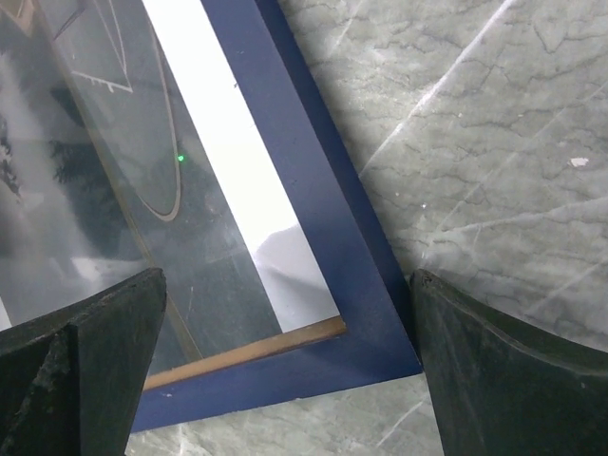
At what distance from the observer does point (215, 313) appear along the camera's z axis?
7.74 inches

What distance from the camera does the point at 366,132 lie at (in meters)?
0.154

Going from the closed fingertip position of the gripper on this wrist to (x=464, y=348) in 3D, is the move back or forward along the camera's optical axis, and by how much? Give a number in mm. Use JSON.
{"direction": "back", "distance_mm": 50}

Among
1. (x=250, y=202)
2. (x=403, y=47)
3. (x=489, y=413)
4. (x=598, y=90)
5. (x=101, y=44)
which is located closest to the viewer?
(x=489, y=413)

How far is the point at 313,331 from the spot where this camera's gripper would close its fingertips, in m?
0.033

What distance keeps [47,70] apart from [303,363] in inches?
8.35

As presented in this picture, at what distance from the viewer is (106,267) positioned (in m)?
0.233

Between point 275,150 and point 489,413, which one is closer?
point 489,413

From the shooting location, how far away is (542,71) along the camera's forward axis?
0.124 metres

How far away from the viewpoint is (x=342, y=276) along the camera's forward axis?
0.151 meters

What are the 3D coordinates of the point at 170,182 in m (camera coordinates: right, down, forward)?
(-0.064, -0.022, 0.197)

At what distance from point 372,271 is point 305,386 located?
0.060 meters

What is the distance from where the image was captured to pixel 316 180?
149mm

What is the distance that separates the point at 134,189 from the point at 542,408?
19.7 centimetres

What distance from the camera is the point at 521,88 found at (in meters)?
0.127

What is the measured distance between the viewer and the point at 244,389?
187 mm

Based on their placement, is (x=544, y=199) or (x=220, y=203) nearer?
(x=544, y=199)

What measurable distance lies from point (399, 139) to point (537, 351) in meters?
0.091

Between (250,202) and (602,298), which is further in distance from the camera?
(250,202)

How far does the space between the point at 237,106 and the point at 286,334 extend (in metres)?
0.099

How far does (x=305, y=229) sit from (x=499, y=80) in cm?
8.1

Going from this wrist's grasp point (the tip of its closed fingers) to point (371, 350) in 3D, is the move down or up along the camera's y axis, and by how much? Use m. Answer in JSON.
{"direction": "down", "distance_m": 0.027}

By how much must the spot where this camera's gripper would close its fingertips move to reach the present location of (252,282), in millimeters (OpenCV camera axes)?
(-16, 6, 34)

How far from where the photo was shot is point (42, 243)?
26.0 centimetres

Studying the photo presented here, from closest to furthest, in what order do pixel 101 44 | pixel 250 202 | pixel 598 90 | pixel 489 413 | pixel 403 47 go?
pixel 489 413 < pixel 598 90 < pixel 403 47 < pixel 250 202 < pixel 101 44

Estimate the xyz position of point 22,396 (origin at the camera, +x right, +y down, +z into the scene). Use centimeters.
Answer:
(-5.1, 3.0, 7.3)

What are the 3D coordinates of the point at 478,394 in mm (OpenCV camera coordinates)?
(39, 37, 91)
